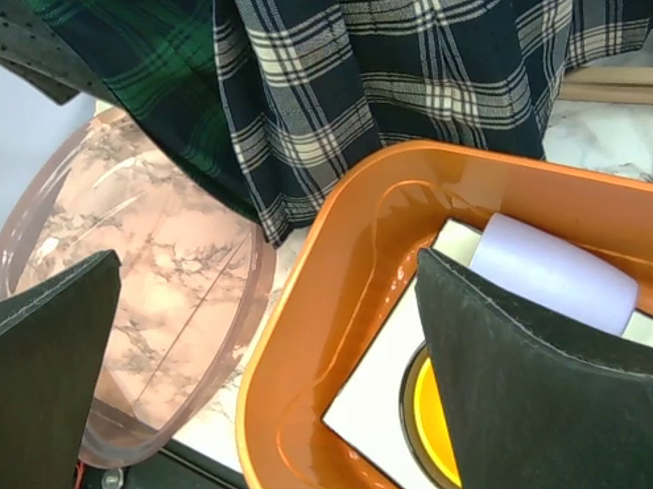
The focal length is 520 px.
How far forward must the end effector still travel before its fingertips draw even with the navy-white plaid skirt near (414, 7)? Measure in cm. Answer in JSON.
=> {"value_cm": 17.0}
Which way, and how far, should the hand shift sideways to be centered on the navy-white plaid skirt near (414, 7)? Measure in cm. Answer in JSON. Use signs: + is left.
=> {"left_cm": -7.5}
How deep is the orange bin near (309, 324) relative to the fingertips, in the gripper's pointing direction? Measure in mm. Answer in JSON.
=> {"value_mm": 105}
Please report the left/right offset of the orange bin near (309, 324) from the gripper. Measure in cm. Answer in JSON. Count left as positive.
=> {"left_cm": -2.5}
